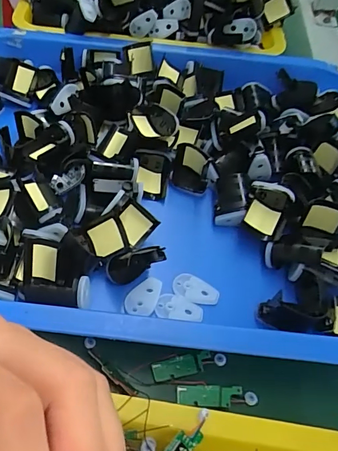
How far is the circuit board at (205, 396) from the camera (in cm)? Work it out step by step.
Endpoints: (175, 394), (242, 396)
Physical size ~ 4.5 cm
Size in the image = sqrt((242 - 175)**2 + (396 - 394)**2) = 67 px
Focal length ~ 390 px
Depth = focal length * physical size / size in the image = 390 * 4.5 / 67 = 26.2 cm
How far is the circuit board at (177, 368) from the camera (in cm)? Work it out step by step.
Endpoints: (151, 373), (211, 358)
Physical size ~ 4.3 cm
Size in the image = sqrt((211 - 151)**2 + (373 - 358)**2) = 62 px
Depth = focal length * physical size / size in the image = 390 * 4.3 / 62 = 27.0 cm
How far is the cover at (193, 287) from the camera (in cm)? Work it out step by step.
Endpoints: (174, 279), (218, 301)
Physical size ~ 3.8 cm
Size in the image = sqrt((218 - 174)**2 + (301 - 279)**2) = 49 px
Depth = focal length * physical size / size in the image = 390 * 3.8 / 49 = 30.2 cm
